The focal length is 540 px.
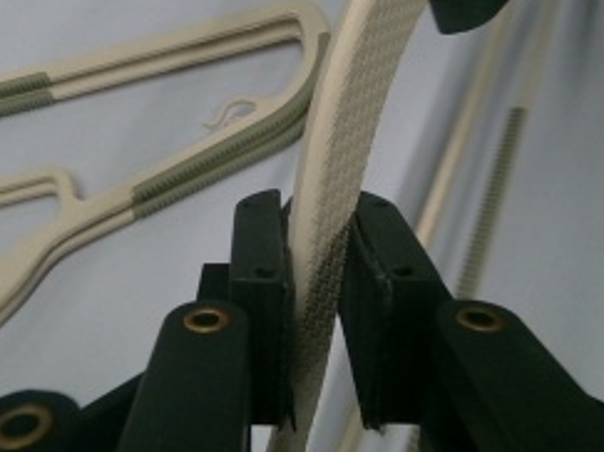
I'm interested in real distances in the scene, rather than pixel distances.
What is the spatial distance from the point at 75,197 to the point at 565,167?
0.211 meters

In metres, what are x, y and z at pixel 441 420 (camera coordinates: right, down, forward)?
(0.019, 0.027, 0.077)

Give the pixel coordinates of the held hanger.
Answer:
[329,204]

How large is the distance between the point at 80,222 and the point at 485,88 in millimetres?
194

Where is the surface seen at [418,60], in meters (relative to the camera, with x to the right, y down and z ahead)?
(0.056, -0.081, 0.266)

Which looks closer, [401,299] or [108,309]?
[401,299]

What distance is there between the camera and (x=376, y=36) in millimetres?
85

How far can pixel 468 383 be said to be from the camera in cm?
6.5

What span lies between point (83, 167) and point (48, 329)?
7.3cm

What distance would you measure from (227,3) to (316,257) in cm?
22.9

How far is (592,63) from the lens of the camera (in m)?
0.270

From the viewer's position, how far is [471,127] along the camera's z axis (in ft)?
0.820

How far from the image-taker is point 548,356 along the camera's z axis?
6.9cm

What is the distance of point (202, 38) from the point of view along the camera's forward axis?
0.256m

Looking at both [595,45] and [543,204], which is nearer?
[543,204]

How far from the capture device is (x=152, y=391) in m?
0.061

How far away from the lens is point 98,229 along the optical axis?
0.215 metres
